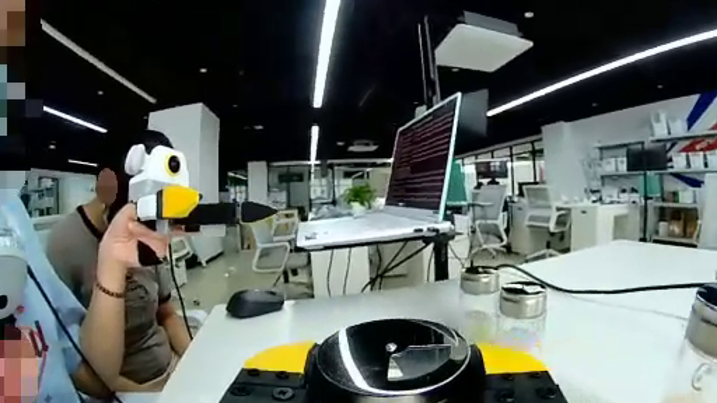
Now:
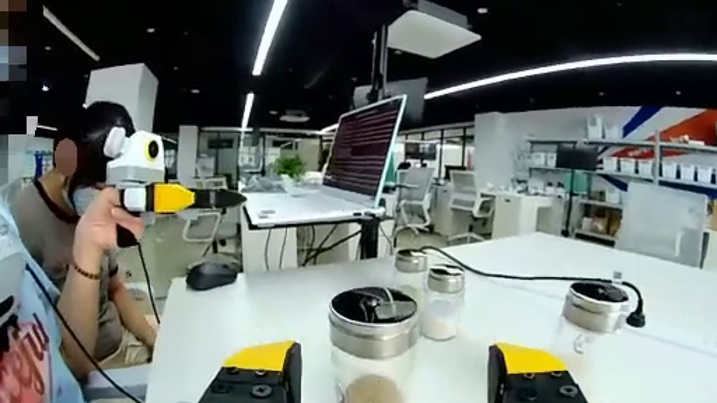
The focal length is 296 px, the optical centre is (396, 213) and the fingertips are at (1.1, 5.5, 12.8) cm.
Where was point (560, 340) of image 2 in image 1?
[679, 375]
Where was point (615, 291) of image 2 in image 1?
out of view
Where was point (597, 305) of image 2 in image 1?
out of view
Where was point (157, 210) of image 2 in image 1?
[166, 217]
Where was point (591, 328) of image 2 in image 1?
out of view
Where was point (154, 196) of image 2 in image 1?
[163, 203]
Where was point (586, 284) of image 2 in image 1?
[707, 286]
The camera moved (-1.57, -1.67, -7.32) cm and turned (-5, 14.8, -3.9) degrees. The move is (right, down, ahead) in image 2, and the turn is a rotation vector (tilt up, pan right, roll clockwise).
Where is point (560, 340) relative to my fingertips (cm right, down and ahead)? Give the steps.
In image 1: (679, 375)
Lens distortion: too large to triangulate
Estimated depth ≈ 19.6 cm
Right of the camera ≈ 13.2 cm
Down from the camera ≈ 10.3 cm
Offset = (right, down, depth) - fingertips = (13.2, 10.3, 19.6) - (1.1, 5.5, 12.8) = (12.1, 4.8, 6.8) cm
Between the fingers? no
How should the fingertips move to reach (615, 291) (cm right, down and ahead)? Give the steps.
In image 1: out of view, so can't triangulate
Estimated depth ≈ 18.2 cm
Right of the camera ≈ 17.5 cm
Down from the camera ≈ 6.2 cm
Offset = (right, down, depth) - fingertips = (17.5, 6.2, 18.2) - (1.1, 5.5, 12.8) = (16.4, 0.7, 5.4) cm
Between the fingers? no
